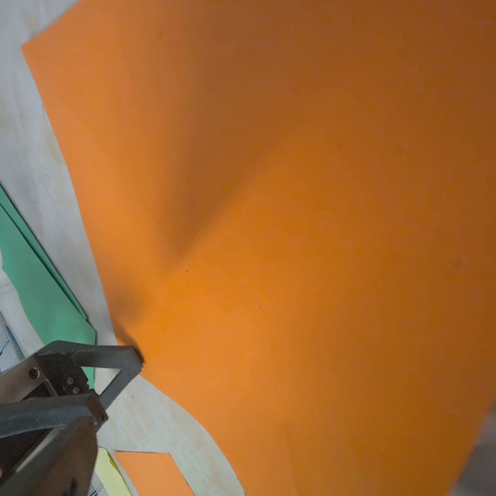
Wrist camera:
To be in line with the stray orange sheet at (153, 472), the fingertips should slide 6.1 cm to the left.
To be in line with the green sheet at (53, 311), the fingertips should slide 17.2 cm to the left.
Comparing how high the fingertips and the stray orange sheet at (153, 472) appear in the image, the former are higher.
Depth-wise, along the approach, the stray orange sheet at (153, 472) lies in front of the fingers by 8.8 cm.
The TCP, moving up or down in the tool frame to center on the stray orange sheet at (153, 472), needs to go 19.8 cm down.
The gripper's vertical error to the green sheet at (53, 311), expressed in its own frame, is 8.7 cm down.
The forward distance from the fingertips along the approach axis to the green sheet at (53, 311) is 17.4 cm.
